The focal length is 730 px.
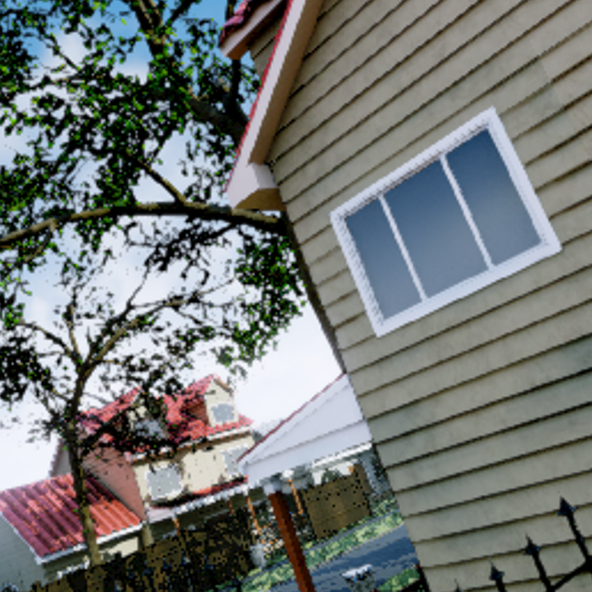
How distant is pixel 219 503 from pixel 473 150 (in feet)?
106

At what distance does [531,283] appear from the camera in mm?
6459

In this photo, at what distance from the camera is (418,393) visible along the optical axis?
23.7ft

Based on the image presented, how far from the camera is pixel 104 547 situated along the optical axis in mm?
32152

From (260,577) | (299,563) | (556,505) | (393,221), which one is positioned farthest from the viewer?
(260,577)

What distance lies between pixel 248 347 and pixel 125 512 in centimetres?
1332

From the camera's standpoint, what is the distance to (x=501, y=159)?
662 centimetres

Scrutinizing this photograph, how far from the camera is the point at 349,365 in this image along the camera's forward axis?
7.73 metres

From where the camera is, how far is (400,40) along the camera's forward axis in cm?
713

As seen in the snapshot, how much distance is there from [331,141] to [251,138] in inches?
37.1

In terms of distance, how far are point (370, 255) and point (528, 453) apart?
93.5 inches

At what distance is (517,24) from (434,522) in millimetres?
4570

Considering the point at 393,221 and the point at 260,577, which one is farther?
the point at 260,577

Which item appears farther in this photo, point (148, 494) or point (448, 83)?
point (148, 494)

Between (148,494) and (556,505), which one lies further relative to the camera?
(148,494)

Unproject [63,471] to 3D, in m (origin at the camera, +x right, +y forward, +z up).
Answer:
(-12.35, 37.79, -9.18)

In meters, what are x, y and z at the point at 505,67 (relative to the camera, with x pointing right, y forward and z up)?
(1.78, 6.49, 1.98)

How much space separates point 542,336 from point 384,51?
10.2ft

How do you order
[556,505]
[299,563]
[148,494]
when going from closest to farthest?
[556,505], [299,563], [148,494]

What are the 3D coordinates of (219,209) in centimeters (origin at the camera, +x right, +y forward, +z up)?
(-233, 2144, 256)

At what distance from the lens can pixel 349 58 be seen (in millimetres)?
7511

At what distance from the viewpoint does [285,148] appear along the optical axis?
8113mm

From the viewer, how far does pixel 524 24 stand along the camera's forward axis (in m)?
6.36
